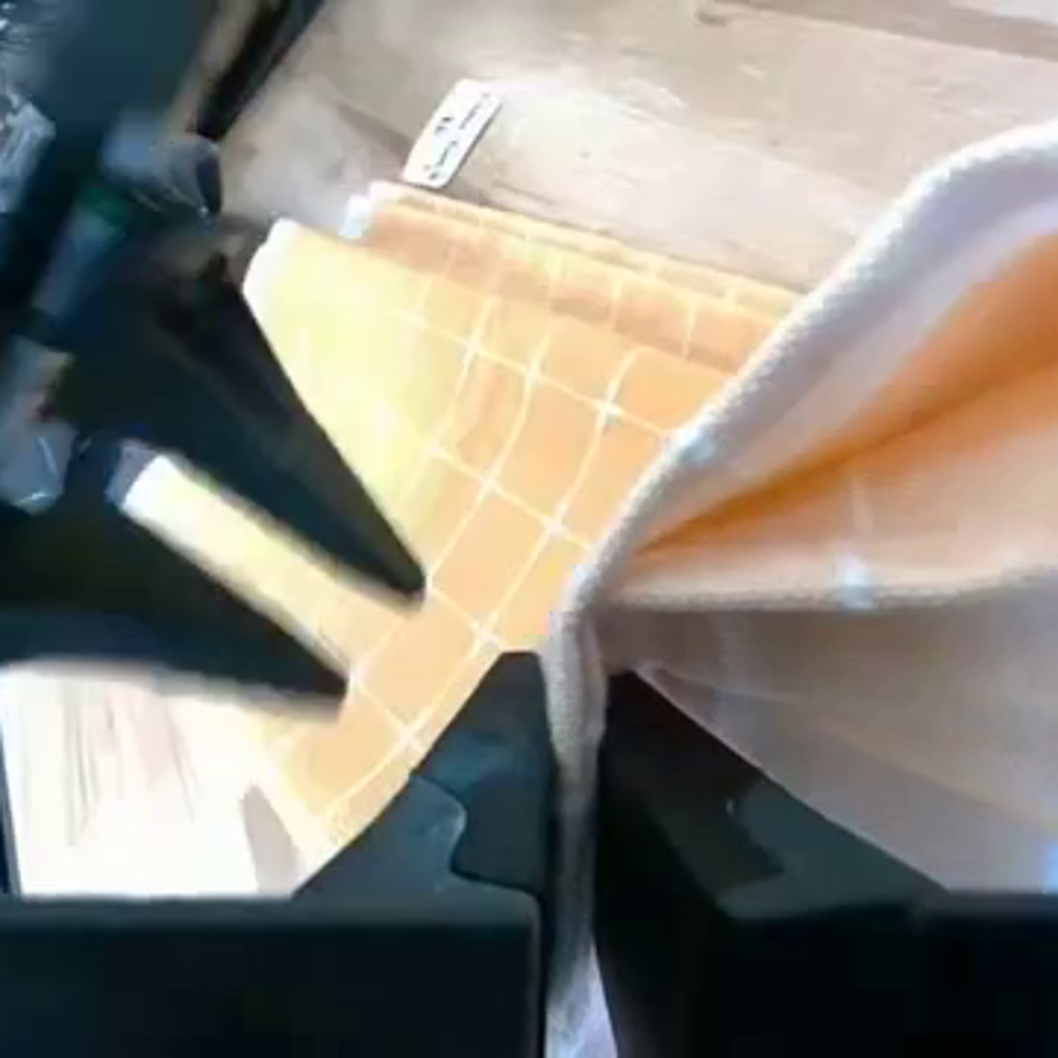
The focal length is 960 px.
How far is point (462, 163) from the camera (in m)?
0.37
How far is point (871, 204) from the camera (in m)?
0.24
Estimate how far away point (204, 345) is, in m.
0.16
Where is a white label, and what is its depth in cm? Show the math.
Pixel: (468, 104)
Edge pixels: (418, 183), (483, 85)
Size in pixels = √((483 − 418)² + (183 − 85)²) = 118 px
Actual size ≈ 4.7 cm
Depth = focal length × actual size / size in pixels = 960 × 4.7 / 118 = 38.2 cm
